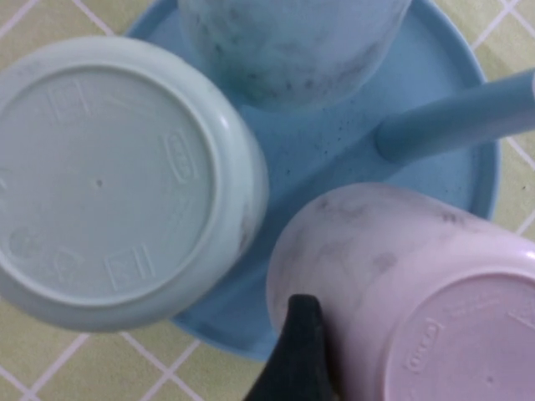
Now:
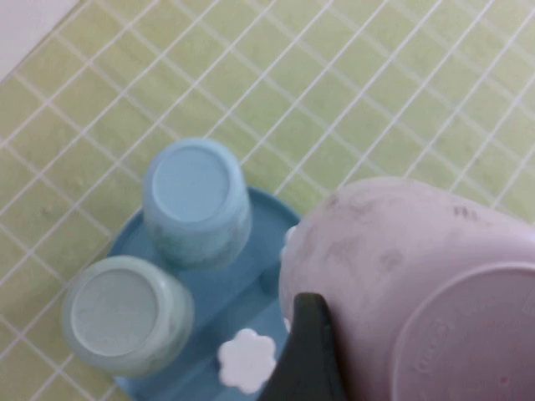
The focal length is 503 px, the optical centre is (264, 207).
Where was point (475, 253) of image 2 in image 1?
moved
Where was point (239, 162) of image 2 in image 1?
out of view
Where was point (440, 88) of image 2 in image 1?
out of view
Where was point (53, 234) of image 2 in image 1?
[35, 27]
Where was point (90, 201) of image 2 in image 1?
out of view
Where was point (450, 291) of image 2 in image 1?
moved
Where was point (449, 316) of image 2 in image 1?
moved
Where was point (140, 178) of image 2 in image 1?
out of view
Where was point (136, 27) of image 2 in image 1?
out of view
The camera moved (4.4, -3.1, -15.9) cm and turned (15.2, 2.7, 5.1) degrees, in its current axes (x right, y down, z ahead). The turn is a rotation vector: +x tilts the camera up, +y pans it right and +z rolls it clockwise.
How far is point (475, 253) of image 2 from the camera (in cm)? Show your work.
Same point in image 1: it moved, so can't triangulate
Depth by eye ≈ 9.1 cm
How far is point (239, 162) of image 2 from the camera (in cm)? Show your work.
Same point in image 1: out of view, so can't triangulate
Depth by eye ≈ 44.3 cm
